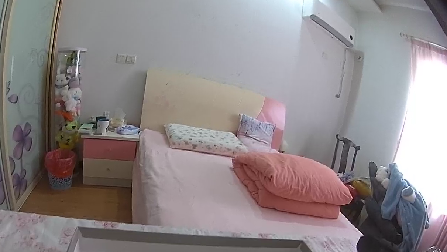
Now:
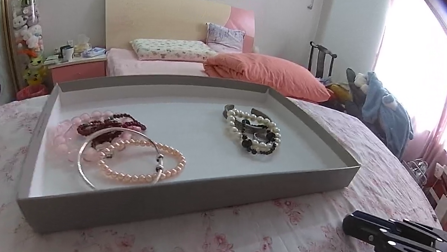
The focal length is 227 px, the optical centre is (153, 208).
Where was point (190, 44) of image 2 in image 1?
[222, 136]
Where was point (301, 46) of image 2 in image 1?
[327, 136]
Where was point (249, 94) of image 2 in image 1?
[279, 251]
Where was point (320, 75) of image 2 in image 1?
[343, 169]
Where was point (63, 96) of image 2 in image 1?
[83, 242]
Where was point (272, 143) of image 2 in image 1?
out of view
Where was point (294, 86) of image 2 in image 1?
[318, 192]
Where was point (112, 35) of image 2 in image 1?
[148, 114]
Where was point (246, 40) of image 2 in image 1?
[276, 133]
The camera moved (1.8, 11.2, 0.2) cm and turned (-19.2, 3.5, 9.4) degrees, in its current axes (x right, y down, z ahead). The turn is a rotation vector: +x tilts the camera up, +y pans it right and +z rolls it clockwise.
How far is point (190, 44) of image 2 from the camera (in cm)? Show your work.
In image 1: (222, 136)
Lens distortion: too large to triangulate
Estimated depth: about 153.0 cm
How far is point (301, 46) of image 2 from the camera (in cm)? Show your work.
In image 1: (327, 136)
Lens distortion: too large to triangulate
Estimated depth: about 186.1 cm
